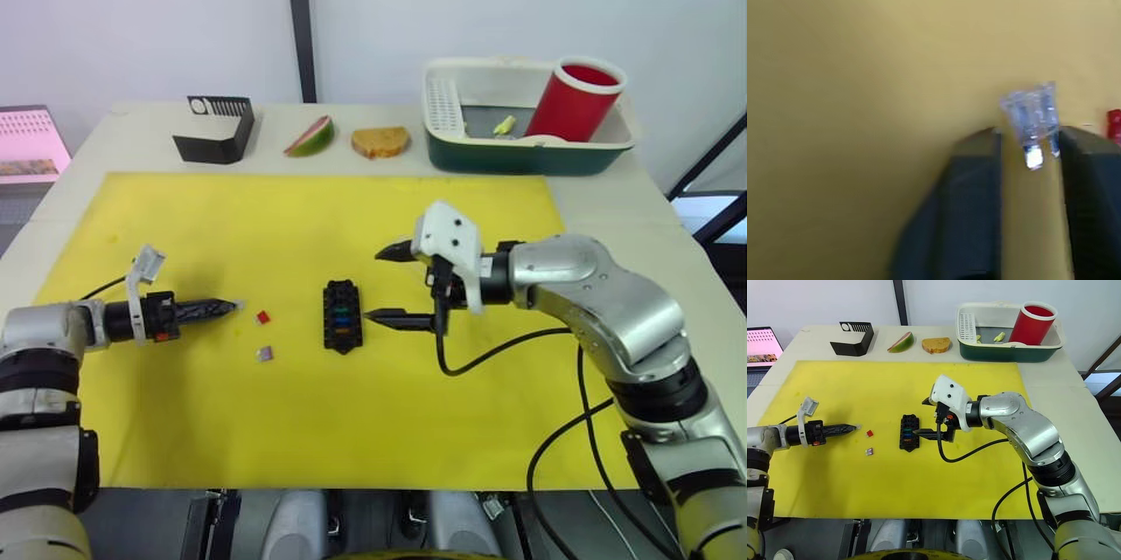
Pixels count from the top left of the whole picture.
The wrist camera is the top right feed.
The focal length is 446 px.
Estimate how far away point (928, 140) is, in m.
0.089
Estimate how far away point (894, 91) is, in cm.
8.7
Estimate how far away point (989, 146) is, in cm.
8.7
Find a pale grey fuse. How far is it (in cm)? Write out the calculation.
Position in the image: (1030, 116)
Edge pixels: (1026, 90), (1043, 159)
Apparent span = √((1043 - 1026)² + (159 - 90)²) = 71 px
Physical span ≈ 1.7 cm
Distance from the camera = focal length × physical span / apparent span = 446 × 1.7 / 71 = 10.7 cm
